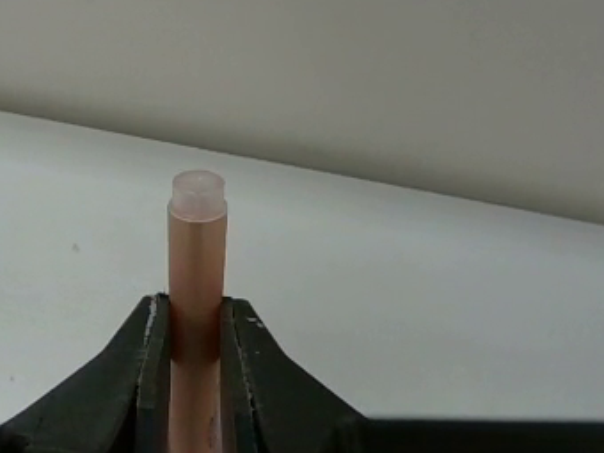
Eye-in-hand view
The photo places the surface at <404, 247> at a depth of 43.0 cm.
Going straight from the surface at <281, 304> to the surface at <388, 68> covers 14.2 cm.
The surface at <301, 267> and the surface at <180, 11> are 15.6 cm apart.
